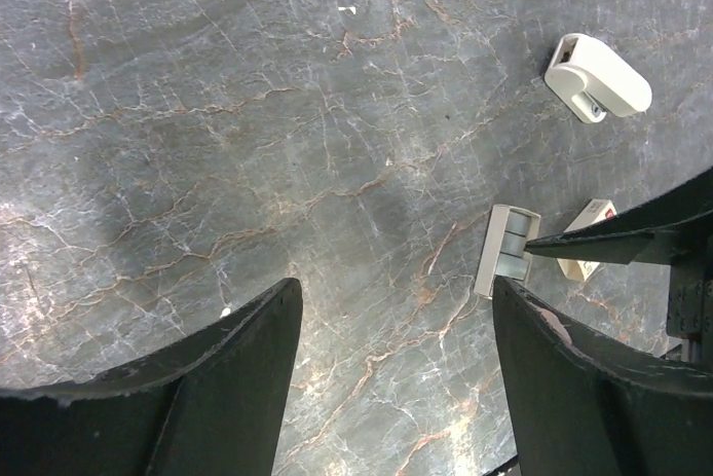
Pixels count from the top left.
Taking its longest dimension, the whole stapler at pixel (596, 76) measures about 6.4 cm.
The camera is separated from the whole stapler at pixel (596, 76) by 26.2 cm.
